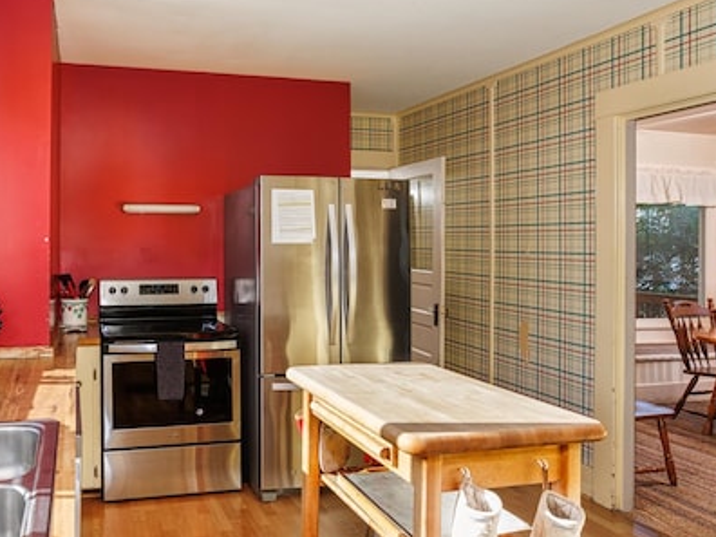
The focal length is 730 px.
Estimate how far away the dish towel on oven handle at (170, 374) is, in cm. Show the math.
Edges: (170, 340), (170, 401)
Real size ≈ 30.8 cm
Apparent size = 401 - 340 = 61 px
Depth = focal length * real size / apparent size = 730 * 30.8 / 61 = 368.6 cm
